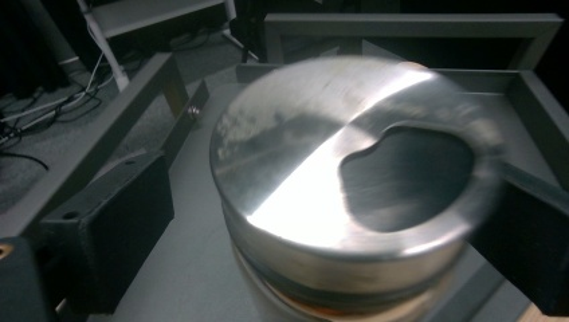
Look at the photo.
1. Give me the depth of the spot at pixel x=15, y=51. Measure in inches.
62.0 inches
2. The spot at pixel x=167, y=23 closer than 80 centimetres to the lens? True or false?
false
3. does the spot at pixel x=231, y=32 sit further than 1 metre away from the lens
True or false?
true
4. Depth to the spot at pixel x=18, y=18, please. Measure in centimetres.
152.9 centimetres
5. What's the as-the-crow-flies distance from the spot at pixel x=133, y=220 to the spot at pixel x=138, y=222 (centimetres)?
0.2 centimetres
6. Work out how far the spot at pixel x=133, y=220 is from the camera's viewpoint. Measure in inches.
2.9 inches
